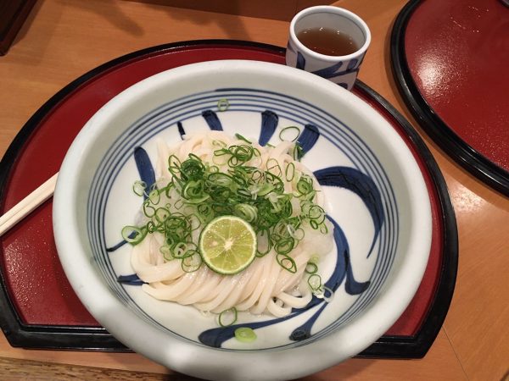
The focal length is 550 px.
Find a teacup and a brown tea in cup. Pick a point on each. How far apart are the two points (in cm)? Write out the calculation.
Teacup: at (327, 45), depth ≈ 45.3 cm
Brown tea in cup: at (327, 41), depth ≈ 45.5 cm
Offset in the image plane ≈ 0.3 cm
Depth offset = 45.5 - 45.3 = 0.2 cm
Straight-line distance = √(offset in the image plane² + depth offset²) = √(0.3² + 0.2²) = 0.4 cm
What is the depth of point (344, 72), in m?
0.43
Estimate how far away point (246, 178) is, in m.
0.39
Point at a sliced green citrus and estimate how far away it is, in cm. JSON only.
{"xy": [227, 245], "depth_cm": 35.4}
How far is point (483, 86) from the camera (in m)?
0.50
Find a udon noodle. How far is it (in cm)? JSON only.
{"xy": [262, 270], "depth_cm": 36.3}
